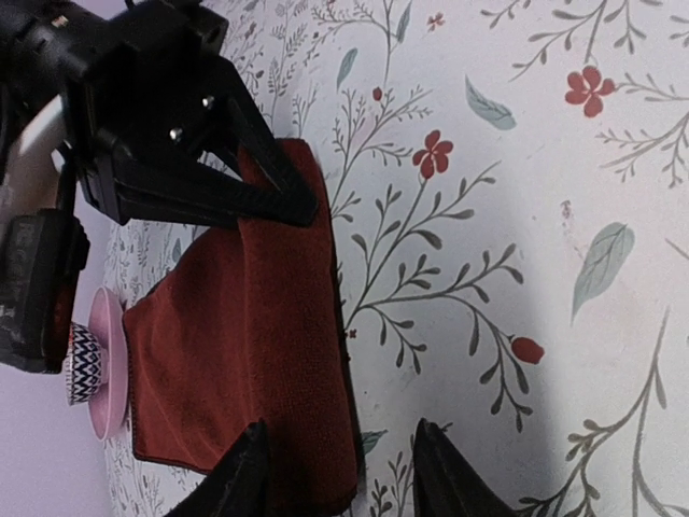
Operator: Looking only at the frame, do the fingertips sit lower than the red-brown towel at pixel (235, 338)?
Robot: Yes
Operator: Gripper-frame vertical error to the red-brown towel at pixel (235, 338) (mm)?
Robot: 33 mm down
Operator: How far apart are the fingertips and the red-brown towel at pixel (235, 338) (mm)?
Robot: About 108 mm
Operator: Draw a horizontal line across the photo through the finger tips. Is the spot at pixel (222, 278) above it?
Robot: Yes
